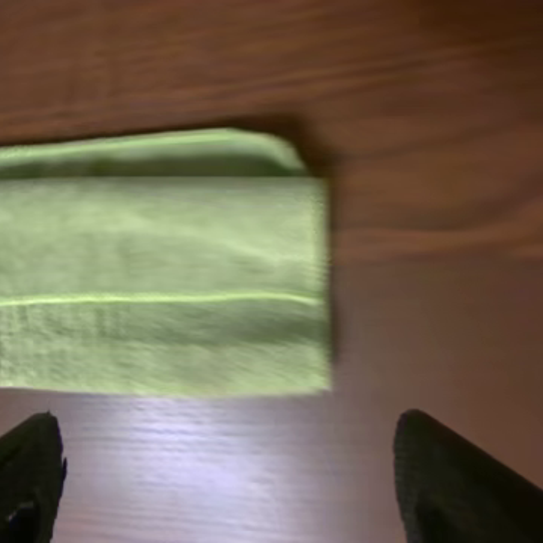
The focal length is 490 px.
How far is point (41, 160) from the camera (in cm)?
23.8
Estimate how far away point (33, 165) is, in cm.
24.0
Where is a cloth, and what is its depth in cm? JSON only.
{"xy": [94, 266], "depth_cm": 24.4}
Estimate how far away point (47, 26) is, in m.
0.229
